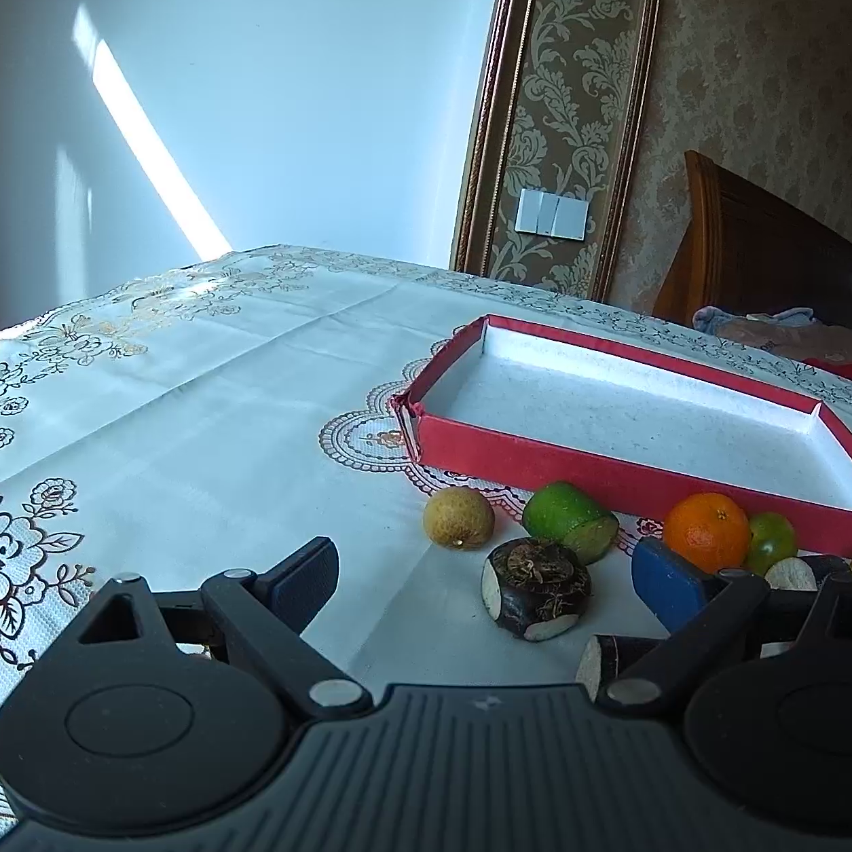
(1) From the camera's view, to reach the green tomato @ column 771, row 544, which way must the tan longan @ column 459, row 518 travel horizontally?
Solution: right
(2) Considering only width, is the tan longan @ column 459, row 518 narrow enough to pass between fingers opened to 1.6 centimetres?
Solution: no
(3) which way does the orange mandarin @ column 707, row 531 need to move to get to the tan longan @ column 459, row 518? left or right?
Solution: left
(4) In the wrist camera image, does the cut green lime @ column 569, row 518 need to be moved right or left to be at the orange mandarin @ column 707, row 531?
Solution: right
